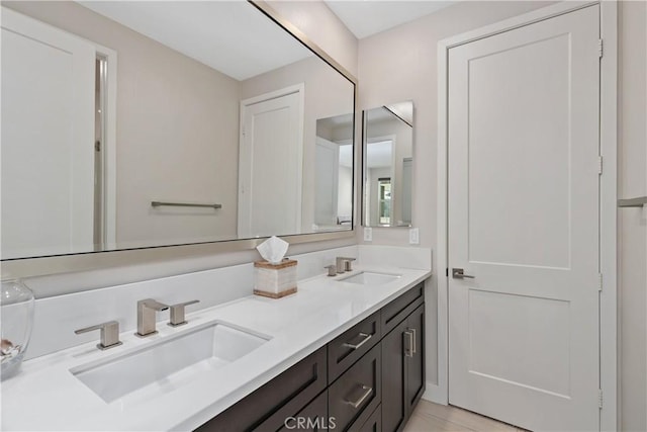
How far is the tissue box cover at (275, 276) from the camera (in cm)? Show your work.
Opposite edges: (253, 278), (297, 278)
True span ~ 20.3 cm
Span in pixels = 297 - 253 = 44 px
Focal length ~ 320 px
Depth = focal length * true span / span in pixels = 320 * 20.3 / 44 = 147.6 cm
